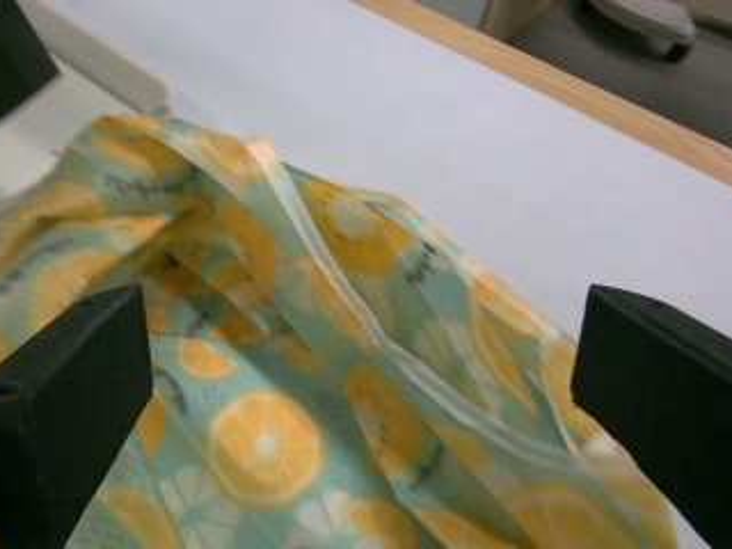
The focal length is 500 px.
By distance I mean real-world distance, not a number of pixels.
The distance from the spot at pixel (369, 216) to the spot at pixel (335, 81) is 23 centimeters.
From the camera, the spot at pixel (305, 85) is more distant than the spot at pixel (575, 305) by 8 centimeters.
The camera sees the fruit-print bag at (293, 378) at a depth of 24 centimeters.
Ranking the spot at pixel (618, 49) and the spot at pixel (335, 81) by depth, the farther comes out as the spot at pixel (618, 49).
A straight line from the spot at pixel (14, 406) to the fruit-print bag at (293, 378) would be 19 centimeters long.
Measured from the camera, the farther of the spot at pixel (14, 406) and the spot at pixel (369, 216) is the spot at pixel (369, 216).
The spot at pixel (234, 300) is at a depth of 23 centimeters.
